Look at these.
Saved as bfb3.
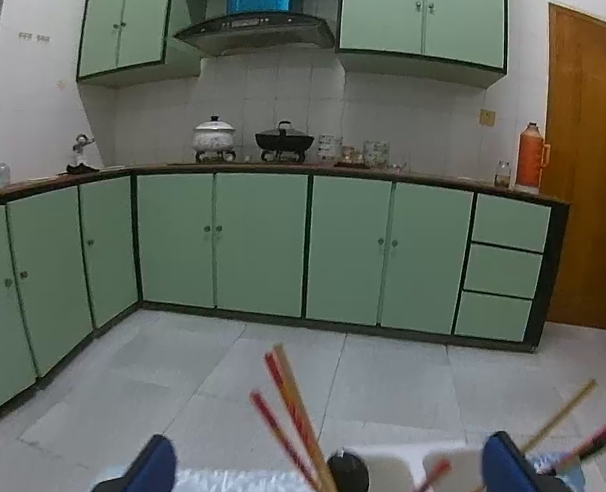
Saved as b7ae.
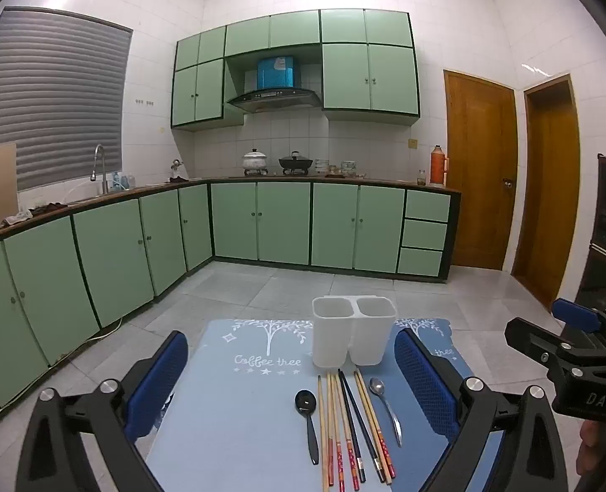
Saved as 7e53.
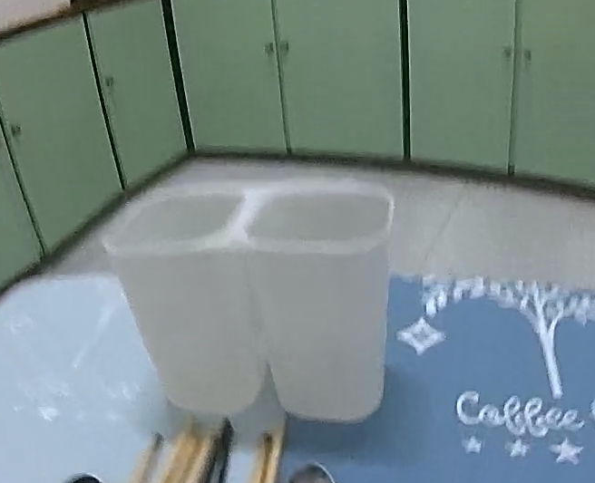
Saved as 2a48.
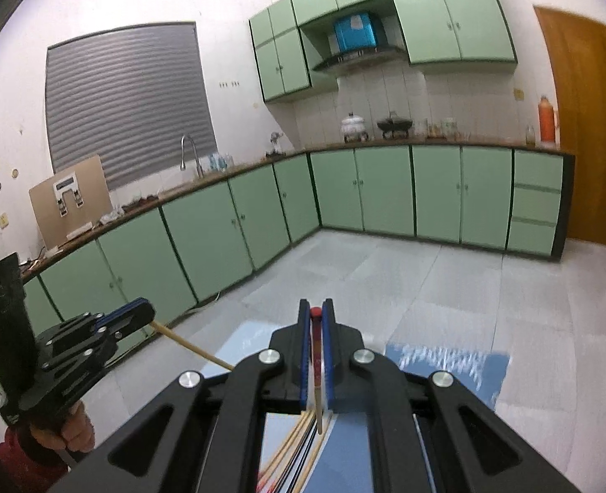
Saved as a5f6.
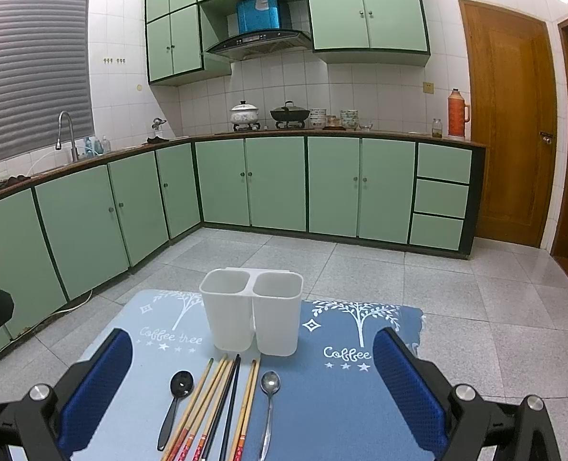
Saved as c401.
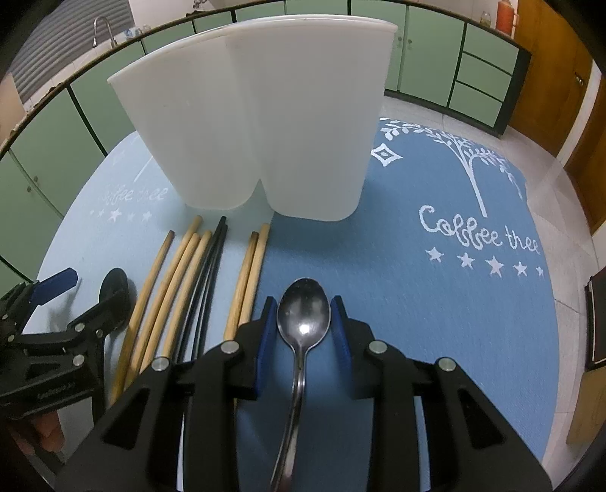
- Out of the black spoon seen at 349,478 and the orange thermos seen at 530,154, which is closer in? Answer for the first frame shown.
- The black spoon
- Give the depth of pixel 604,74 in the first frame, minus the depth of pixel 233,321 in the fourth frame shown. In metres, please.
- 0.34 meters
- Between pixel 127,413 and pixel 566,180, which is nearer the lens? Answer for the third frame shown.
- Pixel 127,413
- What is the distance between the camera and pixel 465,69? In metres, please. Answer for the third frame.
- 1.69 meters
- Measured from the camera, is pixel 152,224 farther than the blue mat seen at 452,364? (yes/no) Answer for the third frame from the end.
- Yes
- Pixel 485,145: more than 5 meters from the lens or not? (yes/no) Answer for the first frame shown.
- No
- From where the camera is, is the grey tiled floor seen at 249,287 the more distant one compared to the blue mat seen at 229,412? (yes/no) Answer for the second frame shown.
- Yes
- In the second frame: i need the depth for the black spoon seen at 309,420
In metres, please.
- 0.32 meters
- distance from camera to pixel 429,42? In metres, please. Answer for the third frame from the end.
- 1.14 meters
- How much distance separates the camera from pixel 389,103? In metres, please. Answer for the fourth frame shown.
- 1.96 meters
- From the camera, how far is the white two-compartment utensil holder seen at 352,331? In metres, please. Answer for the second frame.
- 0.43 meters
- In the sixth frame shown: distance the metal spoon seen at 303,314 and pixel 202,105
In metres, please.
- 0.12 meters
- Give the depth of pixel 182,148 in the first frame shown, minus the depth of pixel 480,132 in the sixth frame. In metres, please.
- 1.34 meters
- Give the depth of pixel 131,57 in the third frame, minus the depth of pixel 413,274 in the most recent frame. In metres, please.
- 1.81 meters
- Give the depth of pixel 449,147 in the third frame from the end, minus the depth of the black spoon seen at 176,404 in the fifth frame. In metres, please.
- 1.03 meters
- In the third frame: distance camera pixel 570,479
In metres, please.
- 0.25 meters
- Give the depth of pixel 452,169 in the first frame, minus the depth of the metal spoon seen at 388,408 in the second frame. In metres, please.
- 1.81 meters
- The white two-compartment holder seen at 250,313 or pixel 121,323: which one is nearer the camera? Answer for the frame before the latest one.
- The white two-compartment holder seen at 250,313
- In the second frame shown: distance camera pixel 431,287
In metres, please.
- 1.89 meters
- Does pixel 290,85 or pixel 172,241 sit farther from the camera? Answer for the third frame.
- Pixel 290,85
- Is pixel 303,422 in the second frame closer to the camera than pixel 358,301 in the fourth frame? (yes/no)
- Yes
